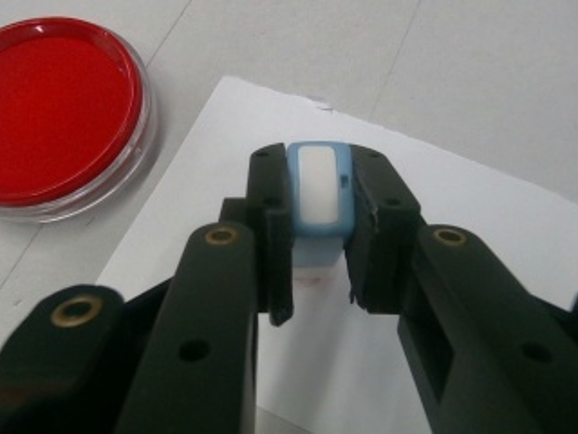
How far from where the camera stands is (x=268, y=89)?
0.501ft

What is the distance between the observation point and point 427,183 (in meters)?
0.138

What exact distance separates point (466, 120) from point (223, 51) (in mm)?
99

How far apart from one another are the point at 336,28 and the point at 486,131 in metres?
0.073

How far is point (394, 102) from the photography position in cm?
14.9

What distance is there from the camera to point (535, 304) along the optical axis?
62 millimetres

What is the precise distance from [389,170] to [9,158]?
4.94 inches

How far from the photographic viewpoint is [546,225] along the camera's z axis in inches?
5.26

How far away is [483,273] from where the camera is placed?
0.226 ft

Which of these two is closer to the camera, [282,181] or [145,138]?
[282,181]

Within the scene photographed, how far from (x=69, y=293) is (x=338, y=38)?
140mm

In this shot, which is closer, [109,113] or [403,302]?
[403,302]

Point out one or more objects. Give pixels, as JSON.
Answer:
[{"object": "clear plastic dish", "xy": [35, 113]}]

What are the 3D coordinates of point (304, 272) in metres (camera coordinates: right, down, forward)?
(0.005, 0.017, 0.123)

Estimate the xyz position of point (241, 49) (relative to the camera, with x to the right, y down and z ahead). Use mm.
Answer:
(-19, -68, 159)

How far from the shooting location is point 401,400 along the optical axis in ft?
0.387

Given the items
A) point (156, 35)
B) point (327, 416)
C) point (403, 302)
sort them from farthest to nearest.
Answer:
point (156, 35), point (327, 416), point (403, 302)

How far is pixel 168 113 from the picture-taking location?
15.1 centimetres
